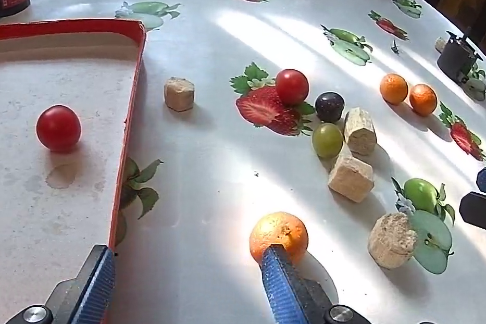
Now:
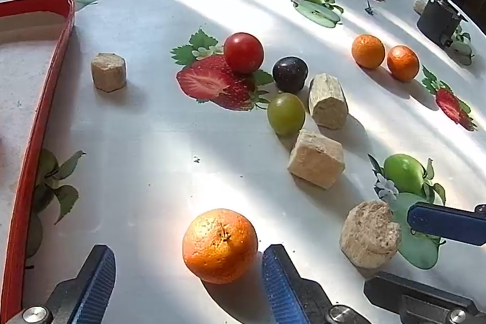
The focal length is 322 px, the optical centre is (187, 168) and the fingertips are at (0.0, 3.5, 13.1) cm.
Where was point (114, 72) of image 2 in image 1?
[187, 95]
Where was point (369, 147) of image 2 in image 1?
[392, 171]
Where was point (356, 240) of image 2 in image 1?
[382, 243]
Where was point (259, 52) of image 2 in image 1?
[306, 87]
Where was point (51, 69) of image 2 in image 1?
[133, 87]
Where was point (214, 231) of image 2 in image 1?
[278, 227]
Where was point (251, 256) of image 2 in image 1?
[304, 250]
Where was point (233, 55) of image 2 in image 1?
[284, 89]
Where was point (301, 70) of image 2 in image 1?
[339, 103]
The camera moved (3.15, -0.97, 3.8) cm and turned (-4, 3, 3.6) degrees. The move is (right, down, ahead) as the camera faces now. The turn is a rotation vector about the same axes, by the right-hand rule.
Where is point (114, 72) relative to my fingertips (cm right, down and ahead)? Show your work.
Same point in image 1: (187, 95)
Lens distortion: small
Without the rotation = (187, 95) rotated by (4, -3, -3.6) degrees = (165, 71)
Parallax in x = 165 - 114 = 51 px
Pixels from centre = 165 - 187 = -22 px
Depth = (focal length * move right - pixels from centre * move ahead) / parallax = (322 * 3.15 - (-22) * 3.8) / 51 = (1014.3 - (-83.6)) / 51 = 1097.9 / 51 = 21.5 cm
Right of the camera: about -5.1 cm
Down from the camera: about -6.7 cm
Offset = (right, down, depth) - fingertips = (-5.1, -6.7, 21.5) - (0.0, 3.5, 13.1) = (-5.1, -10.2, 8.4) cm
Between the fingers? no
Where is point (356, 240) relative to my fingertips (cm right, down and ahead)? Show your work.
Same point in image 1: (382, 243)
Lens distortion: large, but it mostly cancels out here
Without the rotation = (382, 243) rotated by (4, -3, -3.6) degrees = (361, 207)
Parallax in y = 207 - 240 = -33 px
Pixels from centre = 207 - 168 = 39 px
Depth = (focal length * move down - pixels from centre * move ahead) / parallax = (322 * (-0.97) - 39 * 3.8) / (-33) = (-312.34 - 148.2) / (-33) = -460.54 / (-33) = 14.0 cm
Right of the camera: about 8.3 cm
Down from the camera: about 3.5 cm
Offset = (right, down, depth) - fingertips = (8.3, 3.5, 14.0) - (0.0, 3.5, 13.1) = (8.3, 0.0, 0.9) cm
Between the fingers? no
